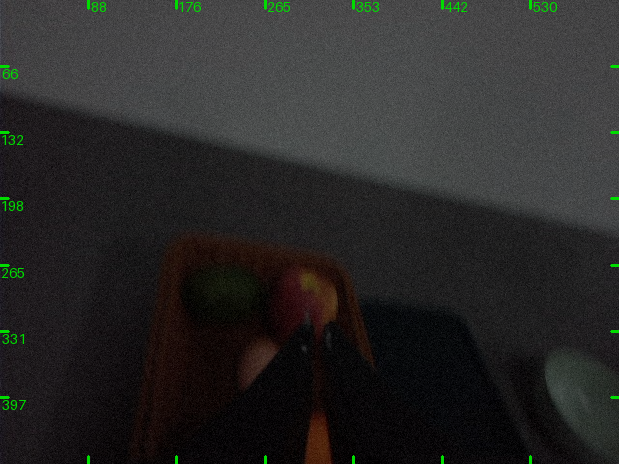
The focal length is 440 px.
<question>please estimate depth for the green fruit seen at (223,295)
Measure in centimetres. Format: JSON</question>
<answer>{"result_cm": 41.5}</answer>
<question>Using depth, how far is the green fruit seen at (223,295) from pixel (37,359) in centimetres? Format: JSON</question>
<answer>{"result_cm": 16.2}</answer>
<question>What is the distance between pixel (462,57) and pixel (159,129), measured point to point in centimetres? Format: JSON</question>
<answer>{"result_cm": 50.3}</answer>
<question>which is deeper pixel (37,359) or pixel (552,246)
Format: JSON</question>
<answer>{"result": "pixel (552,246)"}</answer>
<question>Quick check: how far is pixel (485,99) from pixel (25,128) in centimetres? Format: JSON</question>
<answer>{"result_cm": 71.0}</answer>
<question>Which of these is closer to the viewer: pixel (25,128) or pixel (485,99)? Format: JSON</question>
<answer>{"result": "pixel (25,128)"}</answer>
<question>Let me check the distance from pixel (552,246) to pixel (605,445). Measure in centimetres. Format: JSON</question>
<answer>{"result_cm": 45.7}</answer>
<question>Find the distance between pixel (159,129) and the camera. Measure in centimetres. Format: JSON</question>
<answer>{"result_cm": 71.8}</answer>
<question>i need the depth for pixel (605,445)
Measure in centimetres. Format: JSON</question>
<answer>{"result_cm": 52.5}</answer>
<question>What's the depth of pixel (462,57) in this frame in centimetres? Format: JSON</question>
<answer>{"result_cm": 70.8}</answer>
